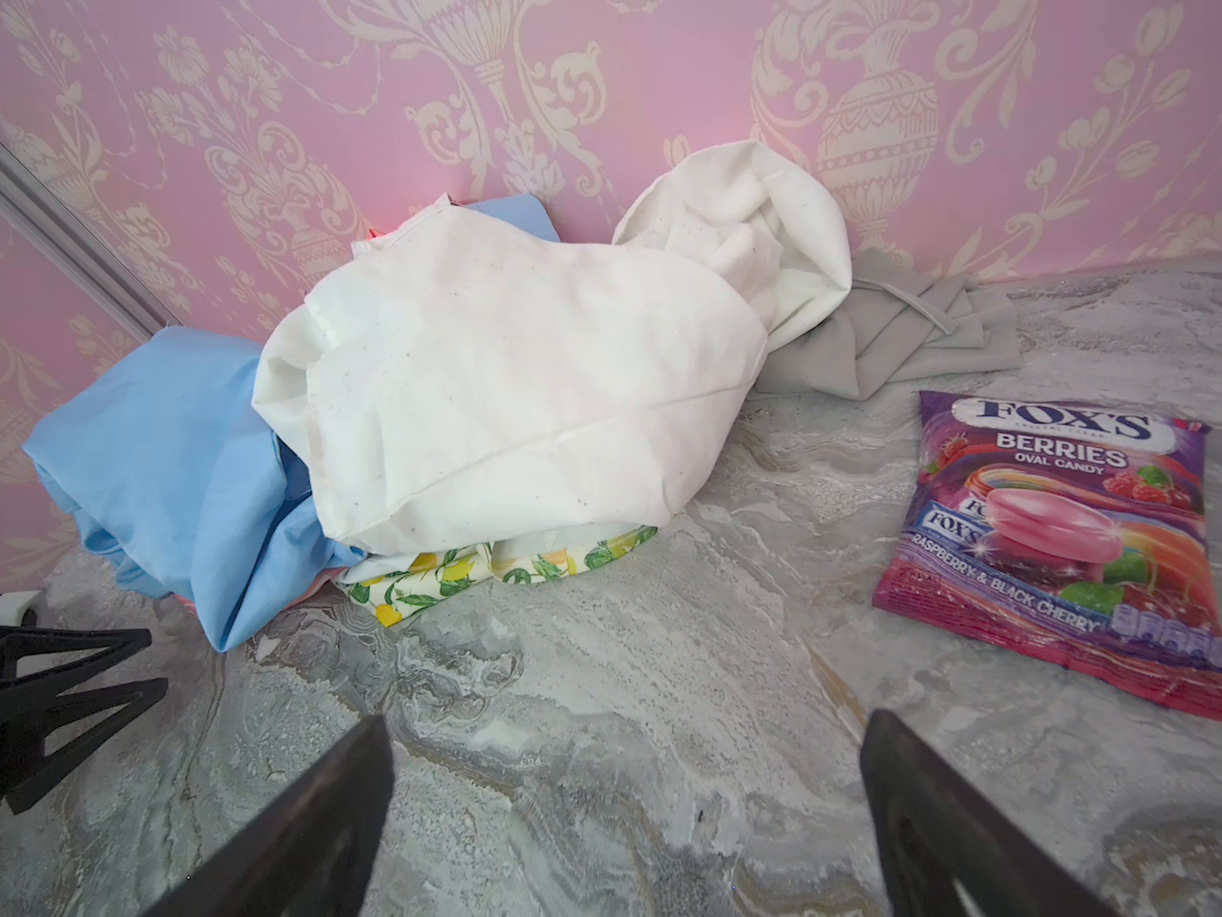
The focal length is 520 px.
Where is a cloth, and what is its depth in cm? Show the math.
Position in the image: (172, 475)
Endpoints: (114, 366), (282, 607)
Size in the image = √((282 − 114)² + (607 − 366)²) = 294 px
Real size ≈ 20.0 cm
Depth = focal length × real size ÷ size in the image = 520 × 20.0 ÷ 294 = 35.4 cm
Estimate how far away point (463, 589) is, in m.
0.368
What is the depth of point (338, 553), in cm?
33.5
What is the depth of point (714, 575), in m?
0.318
